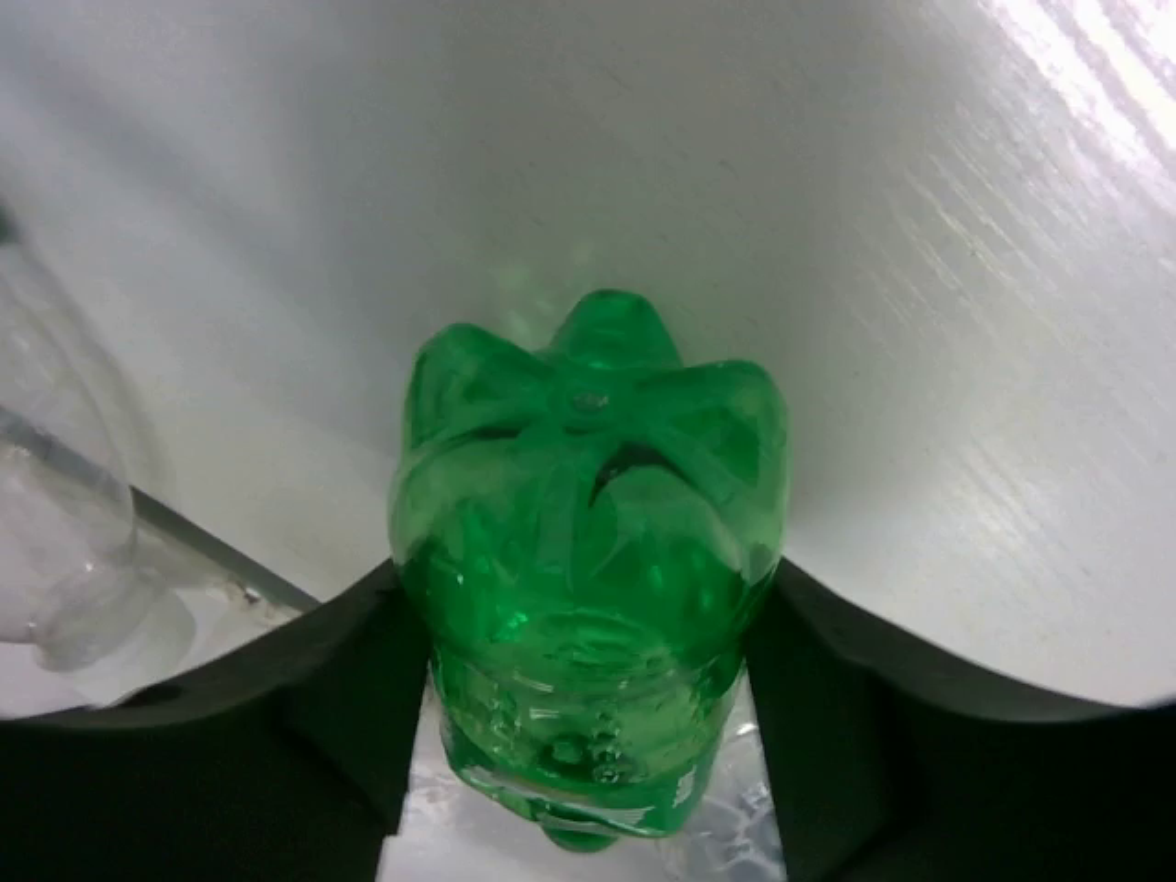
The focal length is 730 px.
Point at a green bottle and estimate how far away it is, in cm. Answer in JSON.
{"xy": [588, 497], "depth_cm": 9.5}
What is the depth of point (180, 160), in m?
0.125
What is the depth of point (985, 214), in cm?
10.1
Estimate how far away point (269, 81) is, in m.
0.112
